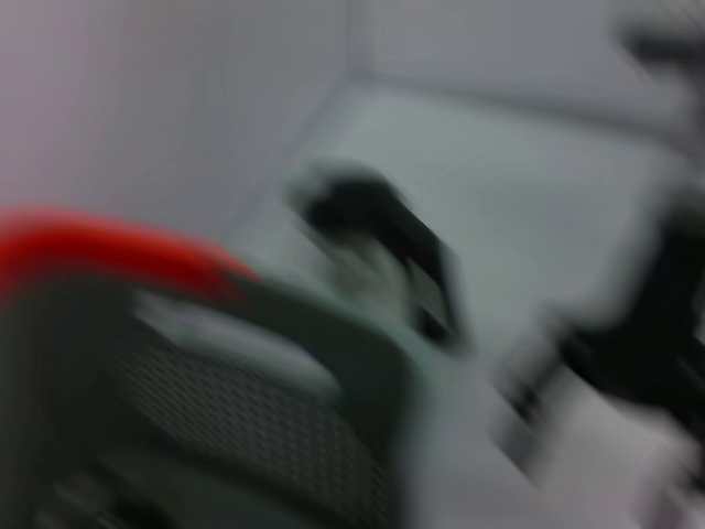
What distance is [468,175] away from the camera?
69.3 centimetres

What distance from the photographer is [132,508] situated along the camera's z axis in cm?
43.1

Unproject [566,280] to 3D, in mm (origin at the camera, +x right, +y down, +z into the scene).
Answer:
(192, 10, 585)

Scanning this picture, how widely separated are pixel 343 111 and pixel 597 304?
369 millimetres

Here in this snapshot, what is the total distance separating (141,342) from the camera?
0.39 m

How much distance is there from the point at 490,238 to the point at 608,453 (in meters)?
0.23

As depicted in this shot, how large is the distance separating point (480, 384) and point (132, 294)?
26.9 cm

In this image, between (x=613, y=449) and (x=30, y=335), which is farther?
(x=613, y=449)

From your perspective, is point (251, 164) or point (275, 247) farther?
point (251, 164)

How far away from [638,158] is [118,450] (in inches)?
22.98

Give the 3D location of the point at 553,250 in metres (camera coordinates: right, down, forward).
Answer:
(0.190, -0.017, 0.613)

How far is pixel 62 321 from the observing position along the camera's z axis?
0.39 m

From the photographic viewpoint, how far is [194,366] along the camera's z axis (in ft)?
1.28

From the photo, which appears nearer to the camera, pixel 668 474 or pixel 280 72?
pixel 668 474

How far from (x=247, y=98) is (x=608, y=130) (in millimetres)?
401

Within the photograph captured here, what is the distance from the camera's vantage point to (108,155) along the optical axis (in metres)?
0.49

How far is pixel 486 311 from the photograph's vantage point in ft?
1.83

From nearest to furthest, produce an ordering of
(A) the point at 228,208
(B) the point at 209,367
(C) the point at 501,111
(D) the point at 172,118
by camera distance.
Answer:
(B) the point at 209,367 < (D) the point at 172,118 < (A) the point at 228,208 < (C) the point at 501,111

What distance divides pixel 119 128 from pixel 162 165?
0.229 ft

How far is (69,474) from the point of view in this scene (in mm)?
449

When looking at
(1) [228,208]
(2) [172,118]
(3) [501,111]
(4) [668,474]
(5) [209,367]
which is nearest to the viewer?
(5) [209,367]

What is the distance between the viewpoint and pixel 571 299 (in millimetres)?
570

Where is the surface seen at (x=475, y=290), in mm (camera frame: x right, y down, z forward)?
(112, 18, 576)
